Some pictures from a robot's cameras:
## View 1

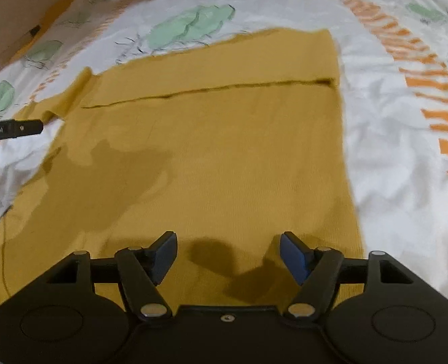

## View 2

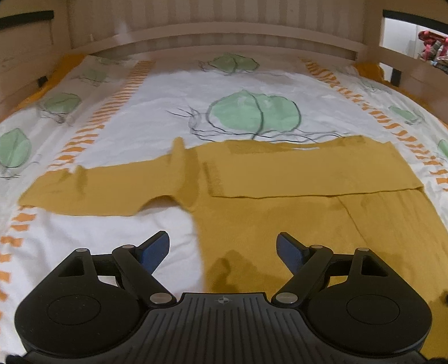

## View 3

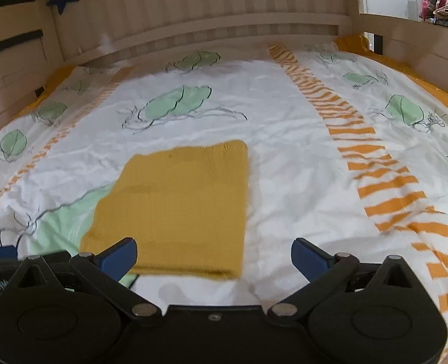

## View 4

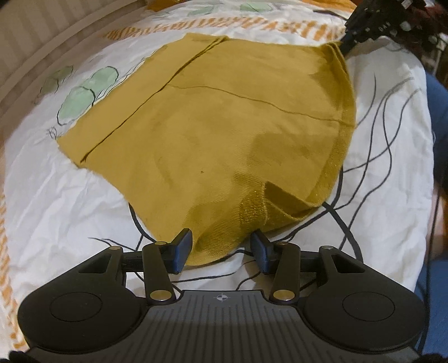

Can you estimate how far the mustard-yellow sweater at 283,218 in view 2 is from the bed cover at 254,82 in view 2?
606 millimetres
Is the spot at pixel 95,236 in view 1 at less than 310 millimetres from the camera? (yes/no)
Yes
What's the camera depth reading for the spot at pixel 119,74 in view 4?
449 millimetres
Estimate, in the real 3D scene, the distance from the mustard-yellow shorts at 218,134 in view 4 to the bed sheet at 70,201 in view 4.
228 millimetres
